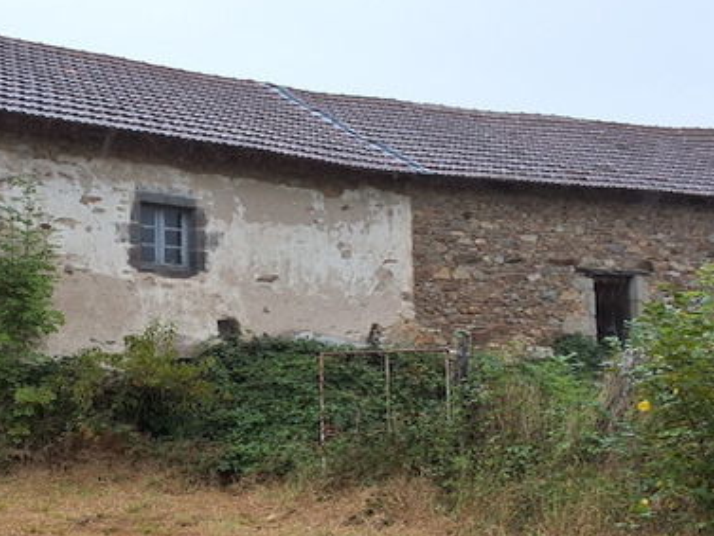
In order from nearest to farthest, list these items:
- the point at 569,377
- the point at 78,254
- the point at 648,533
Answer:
1. the point at 648,533
2. the point at 569,377
3. the point at 78,254

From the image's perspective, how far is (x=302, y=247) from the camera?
11.7 m

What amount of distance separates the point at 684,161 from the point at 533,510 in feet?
35.8

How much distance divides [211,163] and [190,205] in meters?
0.60

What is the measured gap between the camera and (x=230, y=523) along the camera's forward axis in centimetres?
684

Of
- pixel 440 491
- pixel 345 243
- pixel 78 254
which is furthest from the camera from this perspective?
pixel 345 243

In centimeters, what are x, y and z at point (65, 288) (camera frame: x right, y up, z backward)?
(-304, -21, -985)

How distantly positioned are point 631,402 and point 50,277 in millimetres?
5835

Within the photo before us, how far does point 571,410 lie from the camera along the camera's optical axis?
272 inches

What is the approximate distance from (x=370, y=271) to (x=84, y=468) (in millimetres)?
4729

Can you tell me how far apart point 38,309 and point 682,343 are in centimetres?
640

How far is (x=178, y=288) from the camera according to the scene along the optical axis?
420 inches

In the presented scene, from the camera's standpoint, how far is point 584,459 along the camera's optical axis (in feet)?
21.3

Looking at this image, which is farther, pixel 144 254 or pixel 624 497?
pixel 144 254

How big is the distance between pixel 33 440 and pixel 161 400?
4.41 ft

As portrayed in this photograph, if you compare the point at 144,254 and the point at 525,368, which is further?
the point at 144,254

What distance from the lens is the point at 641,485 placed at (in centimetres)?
550

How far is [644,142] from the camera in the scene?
16714 mm

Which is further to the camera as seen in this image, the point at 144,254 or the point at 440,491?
the point at 144,254

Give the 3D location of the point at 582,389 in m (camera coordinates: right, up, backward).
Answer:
(1.74, -0.95, -7.80)

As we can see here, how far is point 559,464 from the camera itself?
6.46 m

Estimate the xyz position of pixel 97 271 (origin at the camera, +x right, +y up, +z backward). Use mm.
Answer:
(-2768, -37, -10129)

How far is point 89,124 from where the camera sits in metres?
10.1
